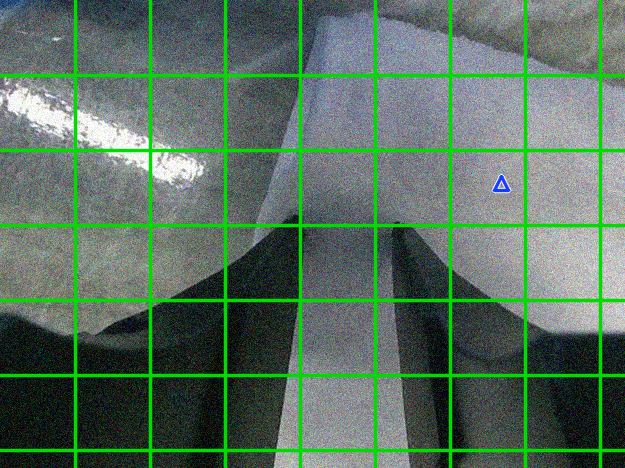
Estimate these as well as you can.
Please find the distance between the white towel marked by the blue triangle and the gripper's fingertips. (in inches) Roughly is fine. 2 inches
